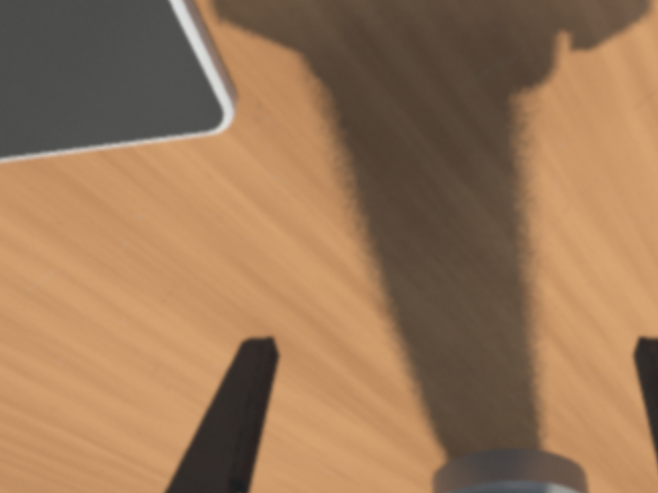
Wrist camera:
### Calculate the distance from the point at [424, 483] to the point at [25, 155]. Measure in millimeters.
285 mm.

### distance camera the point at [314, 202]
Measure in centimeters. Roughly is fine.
23 cm.

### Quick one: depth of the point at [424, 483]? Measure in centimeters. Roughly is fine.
39 cm.

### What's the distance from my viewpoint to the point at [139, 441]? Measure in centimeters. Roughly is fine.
38 cm.

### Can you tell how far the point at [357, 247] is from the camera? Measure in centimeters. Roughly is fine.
24 cm.

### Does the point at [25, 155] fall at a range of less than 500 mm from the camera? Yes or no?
Yes.

